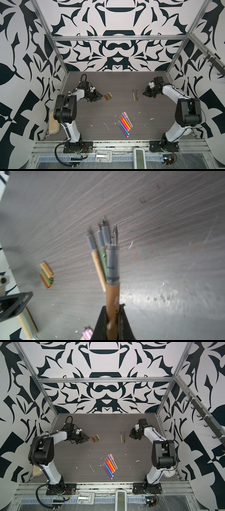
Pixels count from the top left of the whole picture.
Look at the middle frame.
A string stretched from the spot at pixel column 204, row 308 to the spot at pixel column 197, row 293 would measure 2 centimetres.
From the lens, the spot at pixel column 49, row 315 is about 41 centimetres away.
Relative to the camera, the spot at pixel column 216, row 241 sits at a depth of 10 centimetres.
